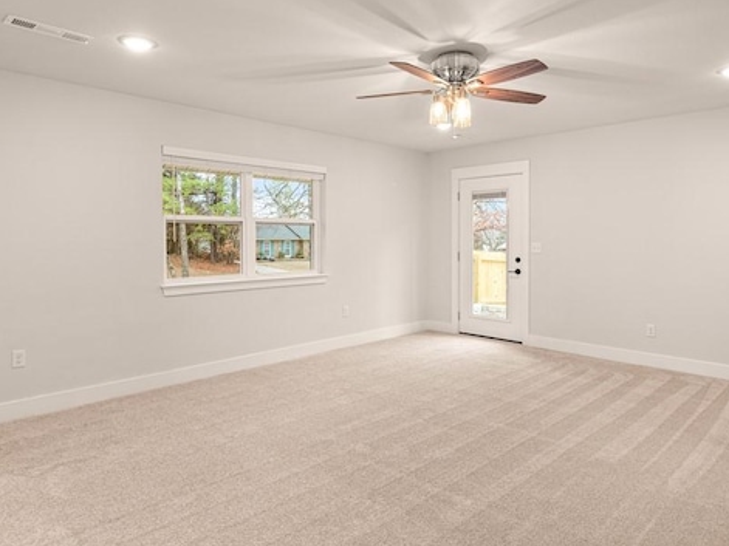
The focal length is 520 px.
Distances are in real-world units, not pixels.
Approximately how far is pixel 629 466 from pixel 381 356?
119 inches

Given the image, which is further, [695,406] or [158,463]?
[695,406]

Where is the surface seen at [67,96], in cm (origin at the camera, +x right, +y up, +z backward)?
(-218, 130, -396)

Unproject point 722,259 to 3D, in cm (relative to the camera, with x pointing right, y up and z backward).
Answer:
(323, 13, -450)

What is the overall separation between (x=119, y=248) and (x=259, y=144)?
1.66m

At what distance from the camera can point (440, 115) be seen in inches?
132

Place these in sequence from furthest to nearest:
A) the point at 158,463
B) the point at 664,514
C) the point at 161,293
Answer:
the point at 161,293 > the point at 158,463 > the point at 664,514

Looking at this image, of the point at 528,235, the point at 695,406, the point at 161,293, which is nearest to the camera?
the point at 695,406

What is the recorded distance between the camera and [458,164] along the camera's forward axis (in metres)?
6.57

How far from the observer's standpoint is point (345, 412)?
3.76 metres

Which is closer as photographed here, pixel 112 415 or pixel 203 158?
pixel 112 415

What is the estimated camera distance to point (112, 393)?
4.21 meters

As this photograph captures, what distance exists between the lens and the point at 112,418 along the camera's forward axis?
372cm

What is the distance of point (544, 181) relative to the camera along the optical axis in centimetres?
573

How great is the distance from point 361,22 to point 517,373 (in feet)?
10.9

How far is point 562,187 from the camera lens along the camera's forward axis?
5.58m

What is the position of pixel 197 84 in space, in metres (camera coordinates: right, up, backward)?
(-1.25, 1.42, -3.98)

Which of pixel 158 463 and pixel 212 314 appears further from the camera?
pixel 212 314

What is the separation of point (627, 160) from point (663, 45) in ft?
7.32

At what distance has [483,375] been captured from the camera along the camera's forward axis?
4691 millimetres

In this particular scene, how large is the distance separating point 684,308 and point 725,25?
2831mm

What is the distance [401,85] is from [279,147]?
1792mm

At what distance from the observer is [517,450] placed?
3.00 meters
